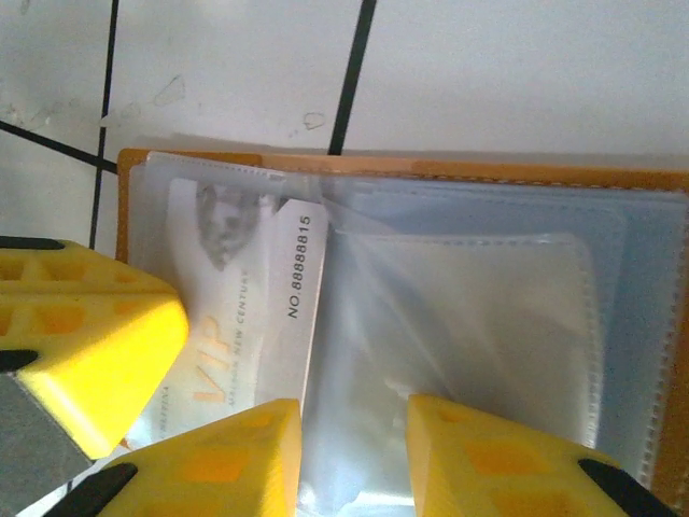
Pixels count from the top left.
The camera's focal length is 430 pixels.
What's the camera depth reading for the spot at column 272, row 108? 11.3cm
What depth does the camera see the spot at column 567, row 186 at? 7.9cm
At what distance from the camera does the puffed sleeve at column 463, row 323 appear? 8.8cm
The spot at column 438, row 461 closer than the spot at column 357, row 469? yep
